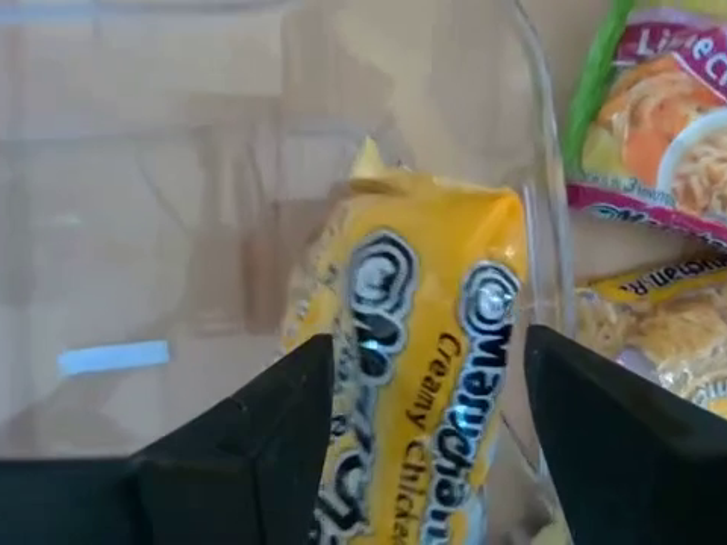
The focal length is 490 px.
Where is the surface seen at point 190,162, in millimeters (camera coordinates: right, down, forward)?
(-60, -38, 173)

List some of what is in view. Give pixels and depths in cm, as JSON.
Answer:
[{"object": "green Lime Chili Shrimp packet", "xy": [724, 138], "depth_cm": 15.5}, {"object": "yellow packet", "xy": [421, 348], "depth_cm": 9.6}]

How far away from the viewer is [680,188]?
6.14 inches

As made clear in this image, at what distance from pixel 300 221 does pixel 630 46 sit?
138 mm

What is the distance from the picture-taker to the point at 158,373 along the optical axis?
0.175 meters

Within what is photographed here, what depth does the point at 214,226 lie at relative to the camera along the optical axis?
0.574 feet

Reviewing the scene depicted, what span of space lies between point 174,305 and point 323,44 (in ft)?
0.353

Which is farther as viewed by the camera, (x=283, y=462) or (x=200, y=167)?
(x=200, y=167)

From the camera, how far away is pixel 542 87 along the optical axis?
191mm

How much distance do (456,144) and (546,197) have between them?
0.042m

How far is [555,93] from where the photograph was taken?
191 mm

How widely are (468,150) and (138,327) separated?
13.6cm

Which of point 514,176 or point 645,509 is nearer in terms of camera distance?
point 645,509

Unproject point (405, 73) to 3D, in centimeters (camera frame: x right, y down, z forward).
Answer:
(1.6, -7.5, 18.3)

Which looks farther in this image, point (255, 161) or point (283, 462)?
point (255, 161)

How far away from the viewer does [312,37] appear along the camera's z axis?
179 mm

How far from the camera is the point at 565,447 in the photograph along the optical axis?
87mm

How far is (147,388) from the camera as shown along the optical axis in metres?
0.174
